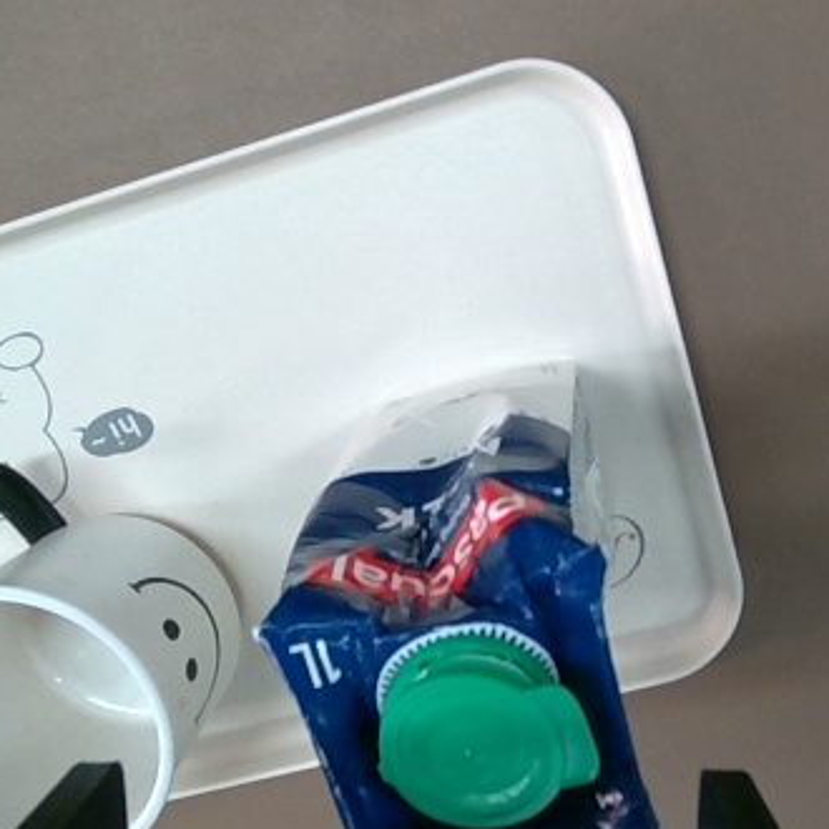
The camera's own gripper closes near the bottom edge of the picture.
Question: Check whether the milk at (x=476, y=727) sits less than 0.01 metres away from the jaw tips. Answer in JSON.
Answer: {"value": false}

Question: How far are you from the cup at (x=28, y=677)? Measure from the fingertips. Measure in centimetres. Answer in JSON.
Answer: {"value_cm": 25.5}

